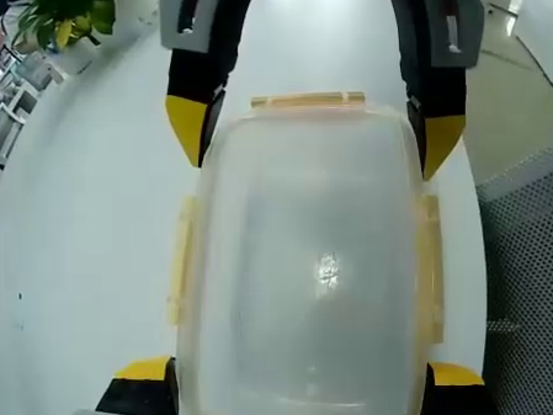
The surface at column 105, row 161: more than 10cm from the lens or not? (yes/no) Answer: yes
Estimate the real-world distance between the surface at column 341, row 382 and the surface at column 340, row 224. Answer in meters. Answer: Around 0.099m, point to point.
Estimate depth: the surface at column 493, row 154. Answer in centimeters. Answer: Estimated at 99.4cm.
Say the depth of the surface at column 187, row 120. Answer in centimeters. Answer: Around 10.7cm.
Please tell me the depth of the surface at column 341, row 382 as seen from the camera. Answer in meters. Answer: Approximately 0.124m.
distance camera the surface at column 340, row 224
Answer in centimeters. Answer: Somewhere near 16.4cm.
